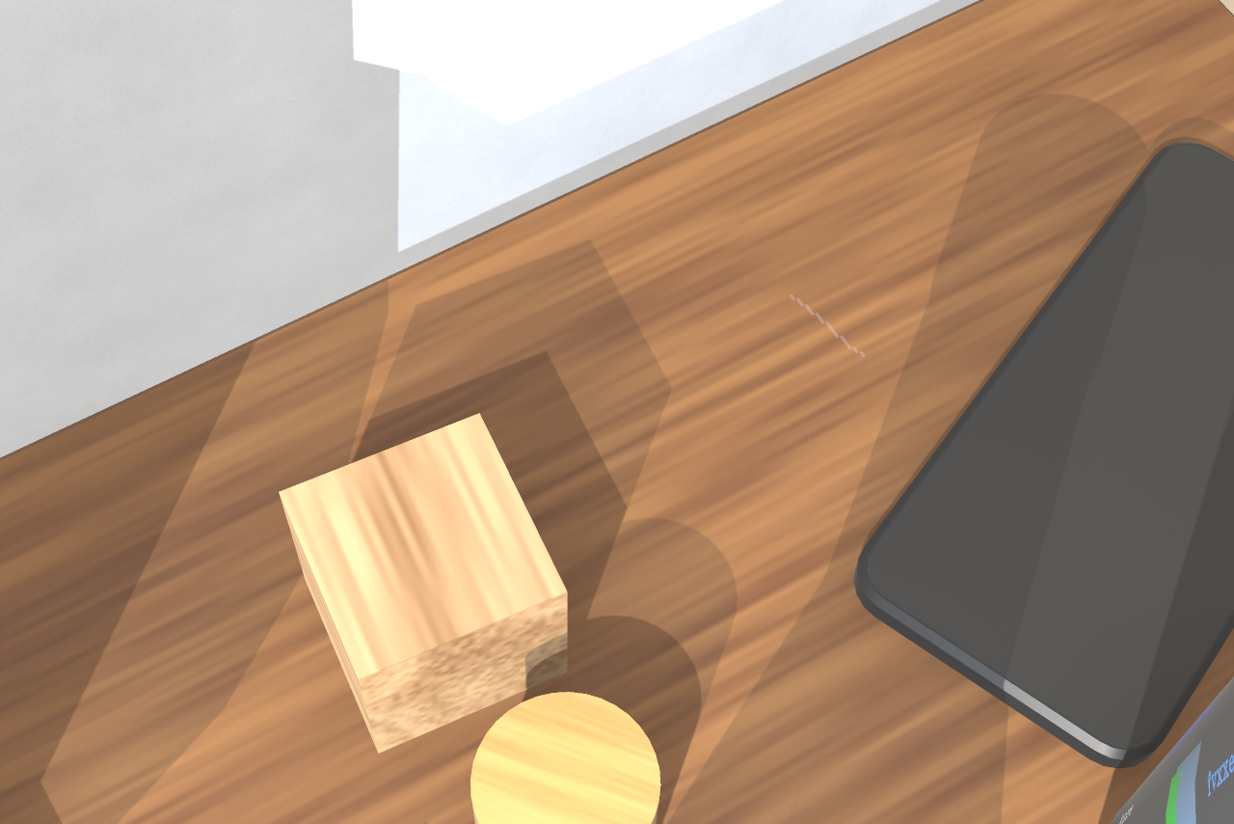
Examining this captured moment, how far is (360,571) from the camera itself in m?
0.342

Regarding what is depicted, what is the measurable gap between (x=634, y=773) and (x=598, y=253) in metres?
0.134

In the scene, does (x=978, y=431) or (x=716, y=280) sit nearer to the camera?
(x=978, y=431)

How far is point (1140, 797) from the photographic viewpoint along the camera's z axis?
1.080ft

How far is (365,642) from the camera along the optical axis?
1.102ft

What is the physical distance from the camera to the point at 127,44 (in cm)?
40.3

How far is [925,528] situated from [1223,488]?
0.063m

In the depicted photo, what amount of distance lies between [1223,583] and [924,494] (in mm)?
62

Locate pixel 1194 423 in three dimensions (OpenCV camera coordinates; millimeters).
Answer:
(121, 2, 398)

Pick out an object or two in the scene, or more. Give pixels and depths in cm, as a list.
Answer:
- phone (1090, 485): 39.0 cm

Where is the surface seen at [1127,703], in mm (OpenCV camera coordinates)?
(99, 57, 367)

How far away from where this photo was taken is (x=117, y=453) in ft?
1.305

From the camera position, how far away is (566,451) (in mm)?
401

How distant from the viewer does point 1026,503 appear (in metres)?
0.388

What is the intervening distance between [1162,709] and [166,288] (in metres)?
0.262

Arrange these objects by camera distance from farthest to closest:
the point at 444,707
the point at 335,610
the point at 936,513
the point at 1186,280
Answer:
the point at 1186,280 > the point at 936,513 > the point at 444,707 > the point at 335,610

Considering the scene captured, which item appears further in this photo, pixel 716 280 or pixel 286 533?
pixel 716 280

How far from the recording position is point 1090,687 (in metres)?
0.369
